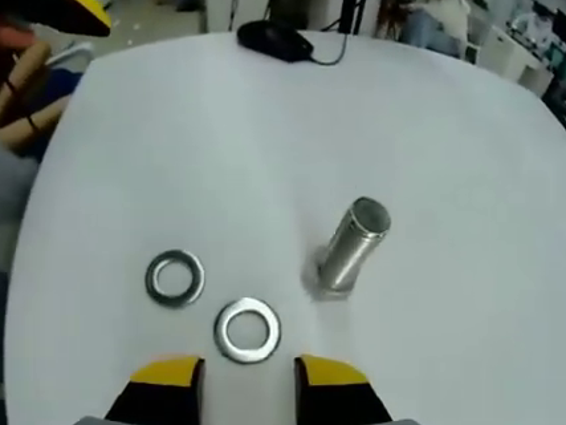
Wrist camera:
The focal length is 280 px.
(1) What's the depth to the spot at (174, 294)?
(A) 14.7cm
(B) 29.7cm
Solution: (A) 14.7cm
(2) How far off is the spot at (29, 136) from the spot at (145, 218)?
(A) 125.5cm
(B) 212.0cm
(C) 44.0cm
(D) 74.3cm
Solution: (C) 44.0cm
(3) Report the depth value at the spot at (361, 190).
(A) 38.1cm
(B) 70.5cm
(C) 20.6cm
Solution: (C) 20.6cm
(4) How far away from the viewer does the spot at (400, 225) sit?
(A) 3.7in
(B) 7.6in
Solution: (B) 7.6in
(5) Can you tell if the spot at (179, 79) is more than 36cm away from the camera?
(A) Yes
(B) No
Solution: (B) No
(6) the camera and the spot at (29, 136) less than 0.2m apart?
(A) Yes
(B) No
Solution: (B) No
